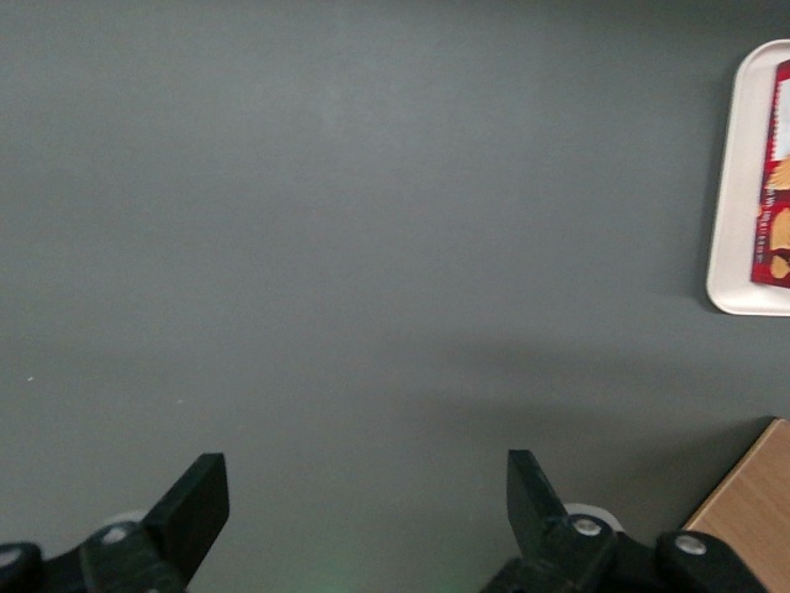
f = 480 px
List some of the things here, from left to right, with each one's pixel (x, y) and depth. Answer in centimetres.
1. white tray: [730, 287], 50.4 cm
2. brown wooden box: [749, 510], 49.0 cm

